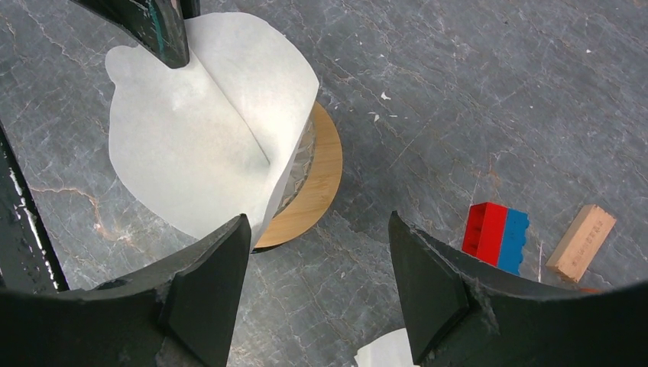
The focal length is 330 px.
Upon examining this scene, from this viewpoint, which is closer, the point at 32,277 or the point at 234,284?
the point at 234,284

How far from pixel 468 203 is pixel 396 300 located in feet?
0.382

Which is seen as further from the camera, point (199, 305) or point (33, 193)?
point (33, 193)

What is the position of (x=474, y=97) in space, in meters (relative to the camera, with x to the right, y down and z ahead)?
(0.158, -0.091, 0.343)

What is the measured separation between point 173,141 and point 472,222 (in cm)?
26.6

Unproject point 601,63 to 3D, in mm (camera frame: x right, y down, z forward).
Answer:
(302, -131, 355)

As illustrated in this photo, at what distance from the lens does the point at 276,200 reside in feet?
0.488

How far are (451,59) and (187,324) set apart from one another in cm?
36.1

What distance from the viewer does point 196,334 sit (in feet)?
0.281

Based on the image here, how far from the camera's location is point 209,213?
155mm

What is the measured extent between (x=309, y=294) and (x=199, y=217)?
178 millimetres

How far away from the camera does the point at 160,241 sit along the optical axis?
12.09 inches

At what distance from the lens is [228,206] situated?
0.157m

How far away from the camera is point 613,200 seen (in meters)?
0.328

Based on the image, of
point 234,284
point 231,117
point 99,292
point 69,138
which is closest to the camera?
point 99,292

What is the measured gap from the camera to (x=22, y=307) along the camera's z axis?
4.1cm

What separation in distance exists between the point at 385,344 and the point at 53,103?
0.394 metres

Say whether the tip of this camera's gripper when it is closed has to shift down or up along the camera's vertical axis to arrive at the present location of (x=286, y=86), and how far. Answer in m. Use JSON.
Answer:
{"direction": "up", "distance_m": 0.062}

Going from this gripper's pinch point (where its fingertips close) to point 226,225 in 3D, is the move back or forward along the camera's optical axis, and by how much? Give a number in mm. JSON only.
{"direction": "back", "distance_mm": 23}

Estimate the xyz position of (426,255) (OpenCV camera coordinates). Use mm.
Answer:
(31, 21, 98)

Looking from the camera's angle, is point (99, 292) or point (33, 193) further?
point (33, 193)

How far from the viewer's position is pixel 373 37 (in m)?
0.352

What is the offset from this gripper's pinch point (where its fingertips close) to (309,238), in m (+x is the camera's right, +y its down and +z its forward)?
(-0.011, 0.034, 0.163)

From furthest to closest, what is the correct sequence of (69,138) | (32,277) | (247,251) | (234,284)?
(69,138) > (32,277) > (247,251) > (234,284)

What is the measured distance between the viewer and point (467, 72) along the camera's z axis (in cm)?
34.8

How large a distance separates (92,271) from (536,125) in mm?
457

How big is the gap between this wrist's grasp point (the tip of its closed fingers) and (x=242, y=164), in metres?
0.050
